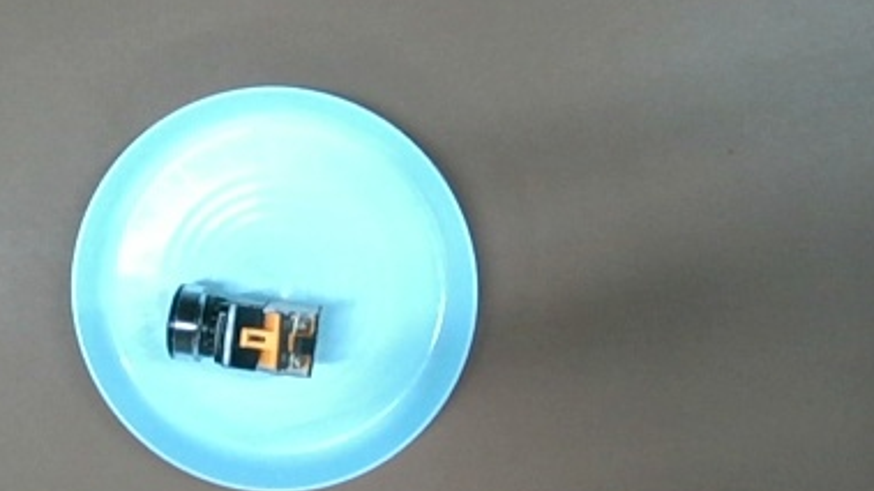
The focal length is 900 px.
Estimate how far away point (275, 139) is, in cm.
40.2
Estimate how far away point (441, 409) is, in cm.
43.0
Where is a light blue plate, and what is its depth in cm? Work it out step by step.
Location: (282, 192)
Endpoints: (72, 290), (476, 290)
Span in the image = 476 - 72 = 404 px
True span ~ 18.4 cm
Depth = focal length * true span / span in the image = 900 * 18.4 / 404 = 41.0 cm
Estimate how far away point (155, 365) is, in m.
0.424
